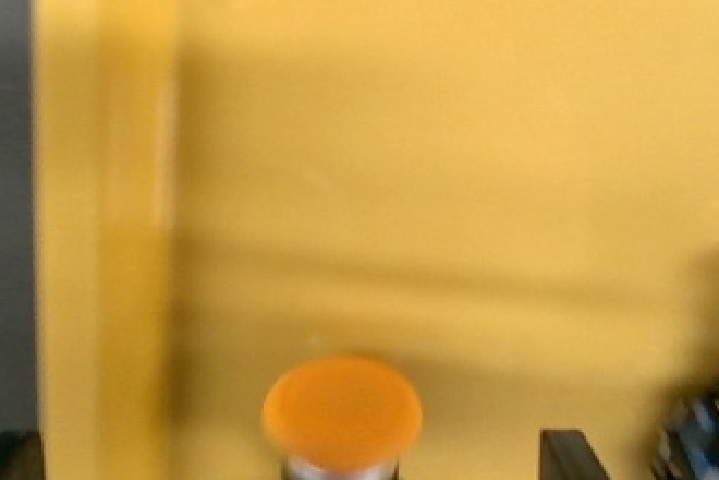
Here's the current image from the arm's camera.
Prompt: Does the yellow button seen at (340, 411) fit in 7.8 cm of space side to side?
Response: Yep

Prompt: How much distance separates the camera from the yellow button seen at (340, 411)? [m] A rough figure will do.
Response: The distance from the camera to the yellow button seen at (340, 411) is 0.21 m.

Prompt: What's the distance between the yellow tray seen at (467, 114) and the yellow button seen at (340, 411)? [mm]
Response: Taking depth into account, the yellow tray seen at (467, 114) and the yellow button seen at (340, 411) are 79 mm apart.

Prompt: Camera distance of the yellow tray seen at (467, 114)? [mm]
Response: Seen from the camera, the yellow tray seen at (467, 114) lies at a depth of 208 mm.

